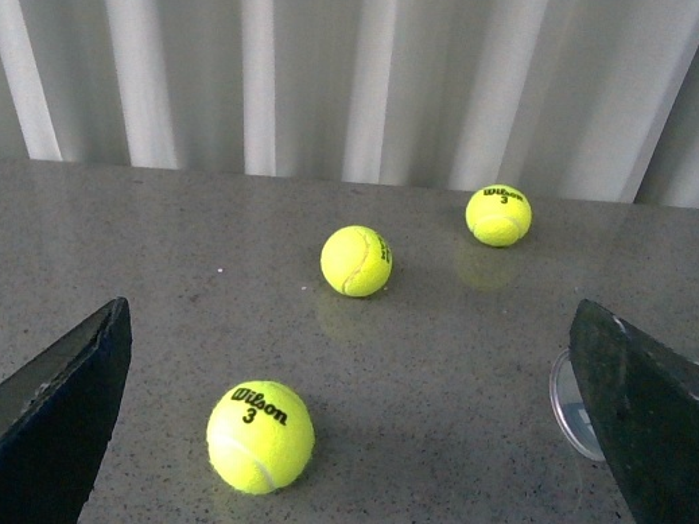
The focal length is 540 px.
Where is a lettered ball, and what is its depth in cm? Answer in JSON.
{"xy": [500, 208], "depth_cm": 57.1}
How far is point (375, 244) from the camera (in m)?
0.49
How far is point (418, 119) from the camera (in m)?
0.67
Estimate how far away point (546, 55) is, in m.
0.61
